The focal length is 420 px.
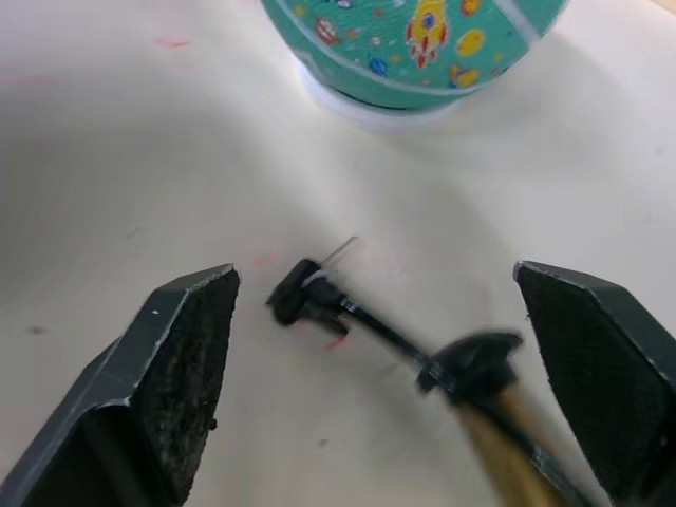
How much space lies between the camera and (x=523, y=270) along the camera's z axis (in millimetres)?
100

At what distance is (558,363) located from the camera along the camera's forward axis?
0.084m

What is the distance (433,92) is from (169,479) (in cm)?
23.9

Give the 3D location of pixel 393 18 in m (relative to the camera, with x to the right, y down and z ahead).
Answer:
(0.029, -0.116, 0.207)

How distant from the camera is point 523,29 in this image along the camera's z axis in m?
0.225

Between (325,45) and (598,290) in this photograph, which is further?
(325,45)

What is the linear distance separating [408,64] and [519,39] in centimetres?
6.5

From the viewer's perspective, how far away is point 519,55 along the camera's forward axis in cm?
24.2

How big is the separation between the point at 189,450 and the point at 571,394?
0.072m

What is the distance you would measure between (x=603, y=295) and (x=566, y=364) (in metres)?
0.017

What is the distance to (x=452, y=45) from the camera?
0.221 meters

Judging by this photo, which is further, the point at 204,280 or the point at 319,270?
the point at 319,270

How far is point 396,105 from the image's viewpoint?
26.5cm

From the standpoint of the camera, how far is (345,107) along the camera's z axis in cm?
28.6

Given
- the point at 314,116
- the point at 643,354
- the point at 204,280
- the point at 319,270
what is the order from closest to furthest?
the point at 643,354 → the point at 204,280 → the point at 319,270 → the point at 314,116

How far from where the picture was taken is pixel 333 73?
0.807 feet

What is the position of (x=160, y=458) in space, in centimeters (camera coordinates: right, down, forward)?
(-2.7, 3.2, 6.1)
